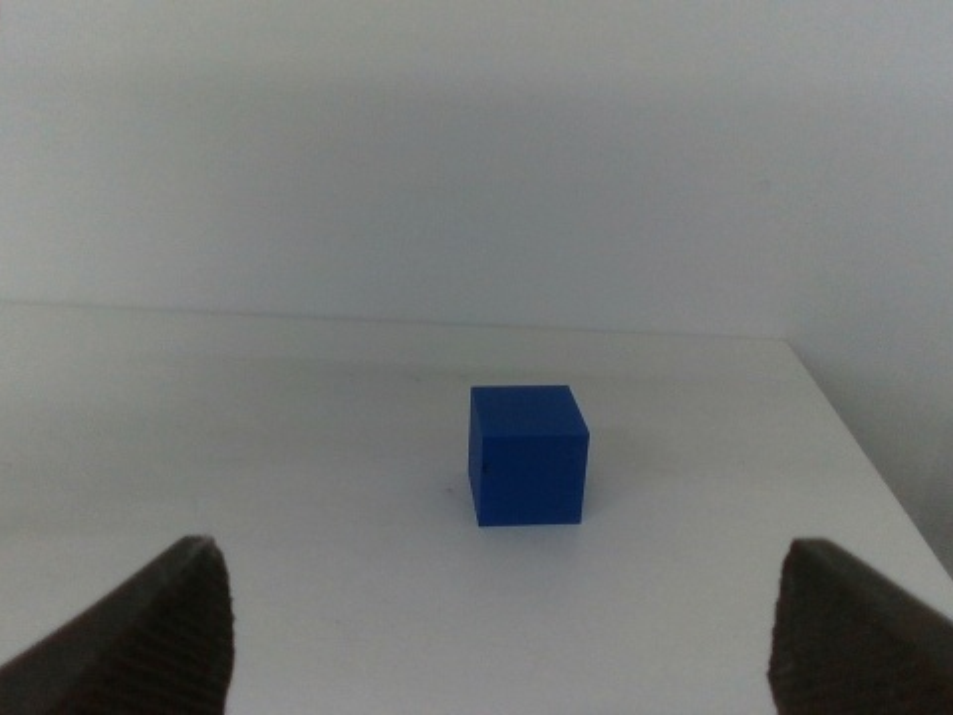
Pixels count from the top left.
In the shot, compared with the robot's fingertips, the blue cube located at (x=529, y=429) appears higher.
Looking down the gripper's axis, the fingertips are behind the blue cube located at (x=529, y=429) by 0.278 metres.
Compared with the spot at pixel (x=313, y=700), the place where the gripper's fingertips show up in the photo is higher.
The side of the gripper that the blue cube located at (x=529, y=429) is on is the right.
